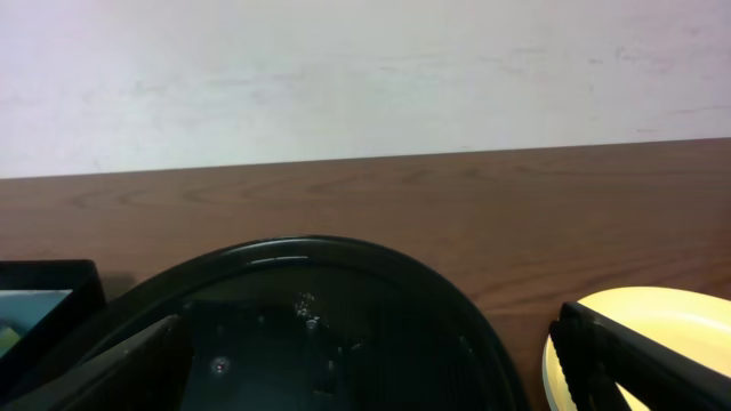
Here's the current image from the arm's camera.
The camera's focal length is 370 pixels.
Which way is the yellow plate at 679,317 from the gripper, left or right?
Right.
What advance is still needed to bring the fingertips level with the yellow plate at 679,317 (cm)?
Roughly 14.1 centimeters.
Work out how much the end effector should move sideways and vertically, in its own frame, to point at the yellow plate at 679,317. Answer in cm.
23.3 centimeters to the right, then 11.8 centimeters down.
